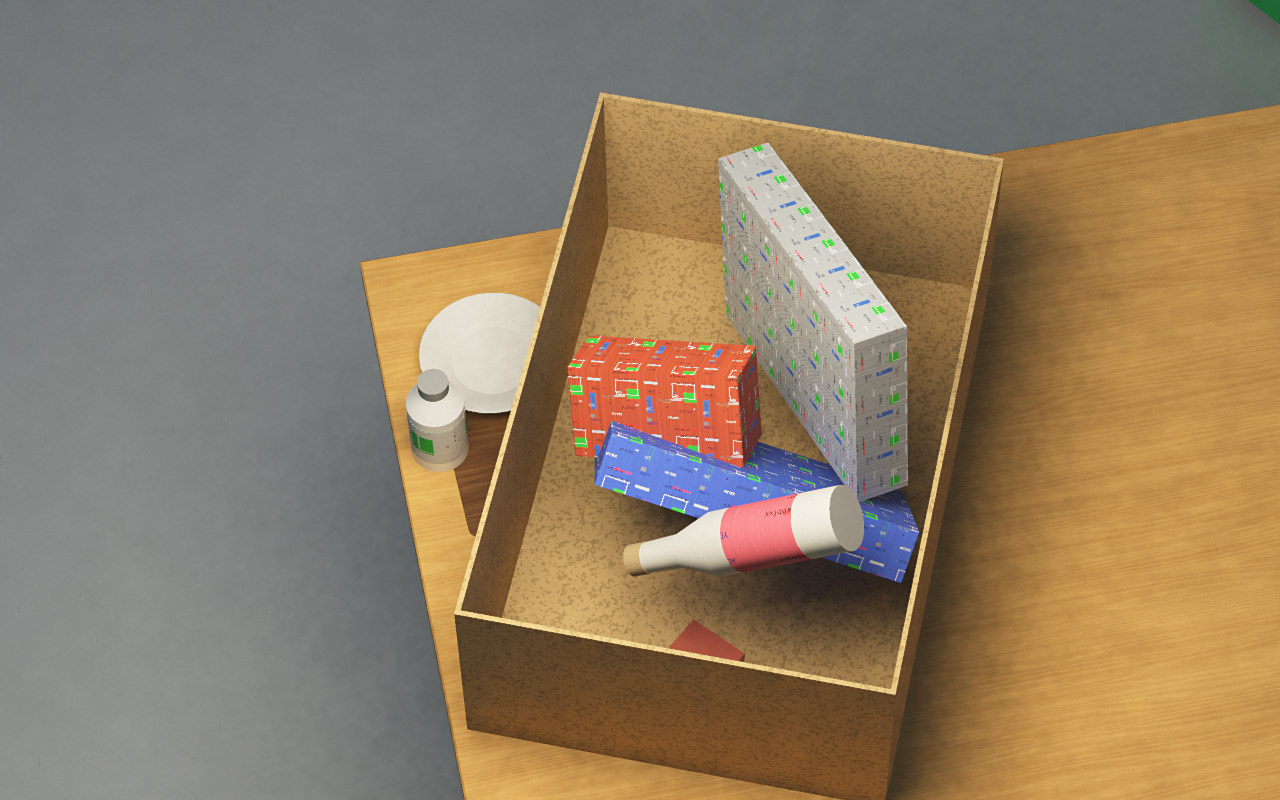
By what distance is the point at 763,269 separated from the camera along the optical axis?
345.1 centimetres

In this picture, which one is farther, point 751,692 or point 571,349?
point 571,349

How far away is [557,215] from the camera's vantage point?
4716mm

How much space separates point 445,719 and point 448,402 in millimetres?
857

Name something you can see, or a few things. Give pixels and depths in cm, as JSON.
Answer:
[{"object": "box", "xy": [815, 321], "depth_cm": 335.5}]

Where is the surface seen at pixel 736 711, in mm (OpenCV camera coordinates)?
(87, 282, 3324)

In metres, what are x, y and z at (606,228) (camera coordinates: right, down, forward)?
(-0.034, -0.176, 3.771)

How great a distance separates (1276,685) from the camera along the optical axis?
3.483 m

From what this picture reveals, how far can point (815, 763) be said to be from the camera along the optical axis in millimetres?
3375

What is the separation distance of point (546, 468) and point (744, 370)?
1.079 feet

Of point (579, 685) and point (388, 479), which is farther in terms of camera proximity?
point (388, 479)

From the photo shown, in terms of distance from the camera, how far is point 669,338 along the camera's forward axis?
12.155 feet

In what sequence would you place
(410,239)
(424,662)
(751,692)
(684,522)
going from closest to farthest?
(751,692) → (684,522) → (424,662) → (410,239)

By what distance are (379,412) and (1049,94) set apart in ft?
3.242

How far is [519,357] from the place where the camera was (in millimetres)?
3693

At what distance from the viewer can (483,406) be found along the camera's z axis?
3648mm

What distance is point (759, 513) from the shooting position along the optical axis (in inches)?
129.56

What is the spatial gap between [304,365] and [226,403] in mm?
110
